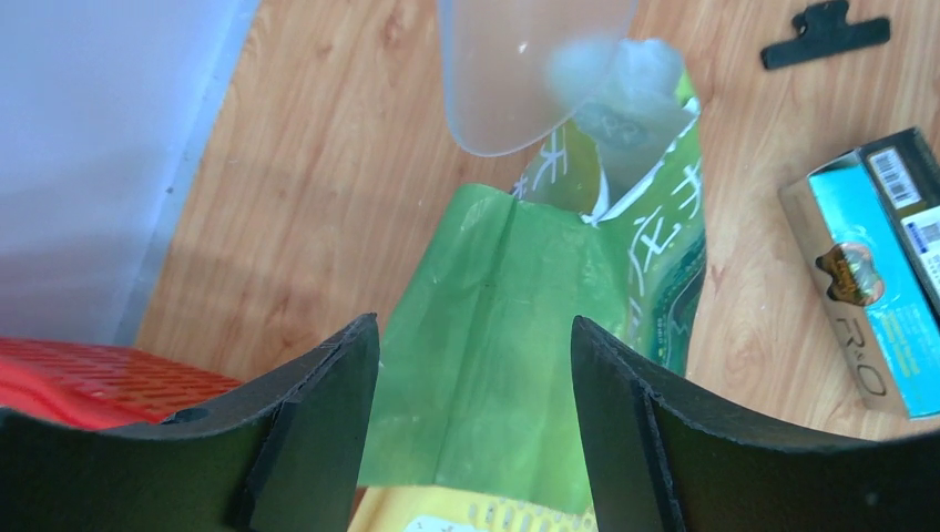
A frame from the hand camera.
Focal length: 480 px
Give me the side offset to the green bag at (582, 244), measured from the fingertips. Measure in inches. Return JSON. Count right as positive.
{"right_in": 1.8}
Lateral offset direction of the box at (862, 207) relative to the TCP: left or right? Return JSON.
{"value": "right"}
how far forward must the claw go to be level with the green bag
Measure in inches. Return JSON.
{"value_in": 2.2}
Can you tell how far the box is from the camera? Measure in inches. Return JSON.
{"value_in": 13.8}
